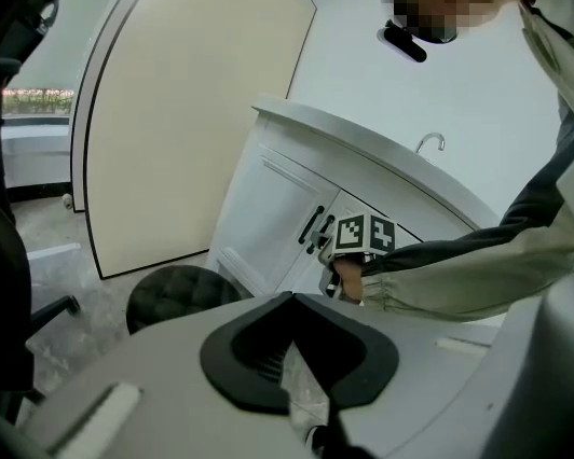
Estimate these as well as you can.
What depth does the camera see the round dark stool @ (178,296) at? 0.396 m.
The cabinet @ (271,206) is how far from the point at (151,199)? 0.477 m.
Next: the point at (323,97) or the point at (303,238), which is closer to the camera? The point at (303,238).
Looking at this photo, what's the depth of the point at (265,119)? 0.418 m.
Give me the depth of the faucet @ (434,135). 0.443 m.
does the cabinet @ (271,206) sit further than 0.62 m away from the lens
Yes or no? No.
